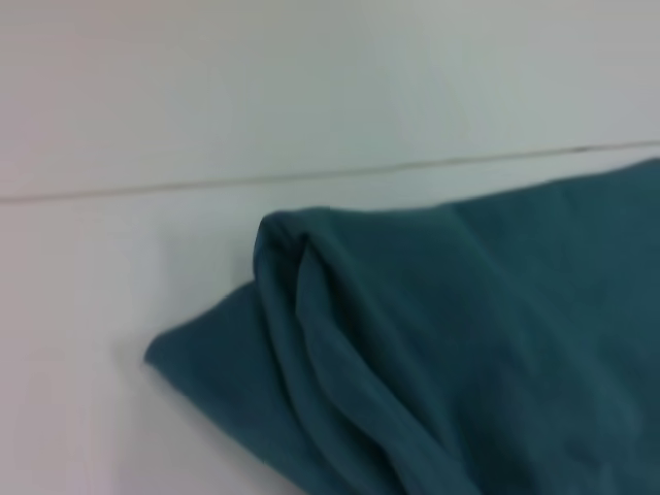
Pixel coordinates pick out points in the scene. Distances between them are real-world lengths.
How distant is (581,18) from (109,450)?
21.03 inches

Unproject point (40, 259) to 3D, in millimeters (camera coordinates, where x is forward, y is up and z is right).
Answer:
(267, -3, -119)

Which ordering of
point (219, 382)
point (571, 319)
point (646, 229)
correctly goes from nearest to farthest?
point (219, 382) < point (571, 319) < point (646, 229)

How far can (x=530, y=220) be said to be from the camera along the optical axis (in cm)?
36.6

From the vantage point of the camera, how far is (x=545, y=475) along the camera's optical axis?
0.855 feet

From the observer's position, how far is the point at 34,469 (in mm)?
215

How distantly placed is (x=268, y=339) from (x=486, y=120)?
23.6 cm

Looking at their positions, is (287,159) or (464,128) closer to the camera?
(287,159)

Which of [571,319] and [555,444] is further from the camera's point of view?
[571,319]

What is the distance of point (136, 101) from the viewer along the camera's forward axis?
342mm

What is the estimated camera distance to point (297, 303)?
28.0cm

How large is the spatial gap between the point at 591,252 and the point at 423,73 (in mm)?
167

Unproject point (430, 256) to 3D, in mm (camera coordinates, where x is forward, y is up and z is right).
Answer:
(323, -3, 55)

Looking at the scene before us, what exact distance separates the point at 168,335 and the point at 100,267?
1.76 inches

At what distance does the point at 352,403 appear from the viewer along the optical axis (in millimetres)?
254

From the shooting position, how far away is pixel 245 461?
23.6 cm

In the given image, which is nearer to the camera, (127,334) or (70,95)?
(127,334)

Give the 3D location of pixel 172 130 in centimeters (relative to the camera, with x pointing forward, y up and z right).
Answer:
(33.4, 6.4, -8.0)

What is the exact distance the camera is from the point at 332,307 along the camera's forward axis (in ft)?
0.94

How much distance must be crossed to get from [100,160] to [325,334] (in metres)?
0.14

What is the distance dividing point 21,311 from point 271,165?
145mm

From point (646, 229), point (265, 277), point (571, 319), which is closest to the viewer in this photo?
point (265, 277)

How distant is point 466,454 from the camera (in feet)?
0.86
